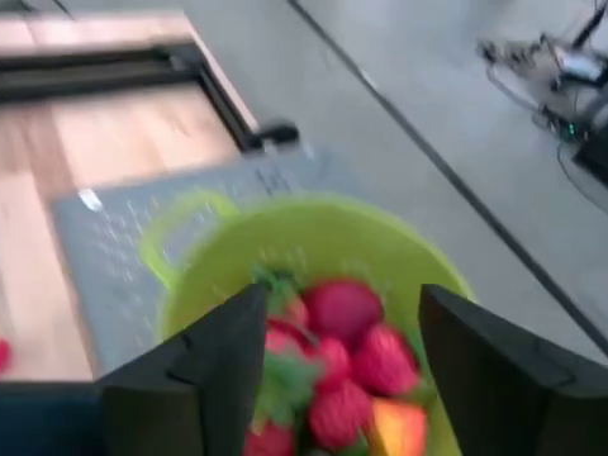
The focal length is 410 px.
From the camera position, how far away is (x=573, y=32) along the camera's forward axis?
3449 mm

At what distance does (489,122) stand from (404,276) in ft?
8.273

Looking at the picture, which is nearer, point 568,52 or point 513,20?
point 568,52

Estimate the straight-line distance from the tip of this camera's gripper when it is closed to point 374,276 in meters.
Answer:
0.136

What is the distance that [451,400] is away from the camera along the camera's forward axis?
0.289ft

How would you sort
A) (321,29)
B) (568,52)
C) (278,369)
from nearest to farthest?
(278,369) → (321,29) → (568,52)

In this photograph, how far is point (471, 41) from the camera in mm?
3060

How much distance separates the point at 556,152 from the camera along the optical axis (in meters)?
2.423

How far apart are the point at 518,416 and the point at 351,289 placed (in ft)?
0.513

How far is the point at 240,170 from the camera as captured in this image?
0.315m

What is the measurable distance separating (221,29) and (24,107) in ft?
6.745

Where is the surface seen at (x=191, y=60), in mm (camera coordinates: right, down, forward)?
(-156, -234, 574)

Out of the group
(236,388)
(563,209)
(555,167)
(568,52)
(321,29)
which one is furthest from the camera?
(568,52)

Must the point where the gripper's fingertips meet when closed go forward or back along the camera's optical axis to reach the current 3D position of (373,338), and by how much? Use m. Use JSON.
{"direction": "forward", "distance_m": 0.087}

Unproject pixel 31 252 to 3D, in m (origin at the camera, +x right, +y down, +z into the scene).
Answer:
(-0.251, 0.023, 0.376)

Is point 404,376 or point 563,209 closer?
point 404,376

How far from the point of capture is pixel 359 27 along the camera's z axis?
8.938 feet

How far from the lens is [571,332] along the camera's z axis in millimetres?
1634

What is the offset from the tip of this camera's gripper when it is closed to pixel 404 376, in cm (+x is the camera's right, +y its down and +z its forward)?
(3.5, 4.8, 7.7)

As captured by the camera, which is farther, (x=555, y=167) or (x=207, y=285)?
(x=555, y=167)

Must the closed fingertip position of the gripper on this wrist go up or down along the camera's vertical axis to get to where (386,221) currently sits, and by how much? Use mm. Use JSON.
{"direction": "up", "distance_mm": 23}

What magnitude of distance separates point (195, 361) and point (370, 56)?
272.9cm

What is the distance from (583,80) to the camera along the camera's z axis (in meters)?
2.872

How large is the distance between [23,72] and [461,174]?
193.3 centimetres

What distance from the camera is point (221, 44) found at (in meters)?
2.201

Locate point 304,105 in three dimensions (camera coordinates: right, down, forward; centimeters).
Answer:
(0.3, -61.1, 206.8)

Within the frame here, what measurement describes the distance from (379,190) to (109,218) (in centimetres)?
164.5
